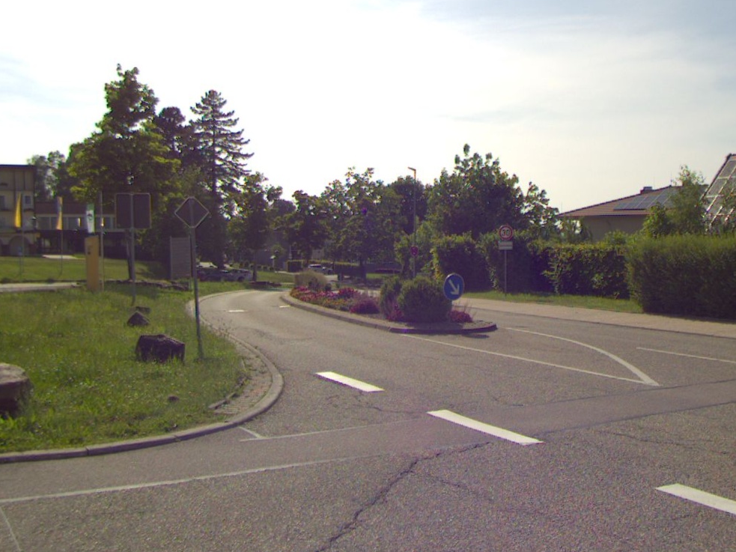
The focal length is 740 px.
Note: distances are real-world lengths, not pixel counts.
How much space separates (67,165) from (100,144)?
7.15 feet

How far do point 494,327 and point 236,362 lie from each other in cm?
793

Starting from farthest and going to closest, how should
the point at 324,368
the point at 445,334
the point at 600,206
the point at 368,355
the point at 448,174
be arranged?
the point at 600,206 > the point at 448,174 > the point at 445,334 > the point at 368,355 > the point at 324,368

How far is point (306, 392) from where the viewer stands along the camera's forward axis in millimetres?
8525

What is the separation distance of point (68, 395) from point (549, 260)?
95.8 ft

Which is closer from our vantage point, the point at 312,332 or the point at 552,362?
the point at 552,362

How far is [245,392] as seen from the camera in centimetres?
847

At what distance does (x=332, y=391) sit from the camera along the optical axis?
29.1ft

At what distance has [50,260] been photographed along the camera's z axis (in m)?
74.2

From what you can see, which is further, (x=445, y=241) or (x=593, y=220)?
(x=593, y=220)

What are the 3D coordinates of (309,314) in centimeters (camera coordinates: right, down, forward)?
(-162, 102, 2072)

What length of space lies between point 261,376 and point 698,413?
5235 mm

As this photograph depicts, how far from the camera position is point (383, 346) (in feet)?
43.0

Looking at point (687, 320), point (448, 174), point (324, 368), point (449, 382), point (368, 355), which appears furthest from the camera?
point (448, 174)

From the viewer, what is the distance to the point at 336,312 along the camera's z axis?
20.6 meters

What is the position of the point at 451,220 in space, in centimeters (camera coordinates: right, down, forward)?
(516, -327, 4529)

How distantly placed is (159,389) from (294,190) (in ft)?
229

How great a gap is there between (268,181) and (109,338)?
51559 millimetres

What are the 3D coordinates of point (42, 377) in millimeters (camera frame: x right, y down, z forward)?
(-3479, 1034, 7986)

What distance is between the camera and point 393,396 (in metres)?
8.40

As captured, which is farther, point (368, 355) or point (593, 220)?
point (593, 220)

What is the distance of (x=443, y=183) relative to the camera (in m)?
46.7

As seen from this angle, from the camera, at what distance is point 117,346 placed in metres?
10.4
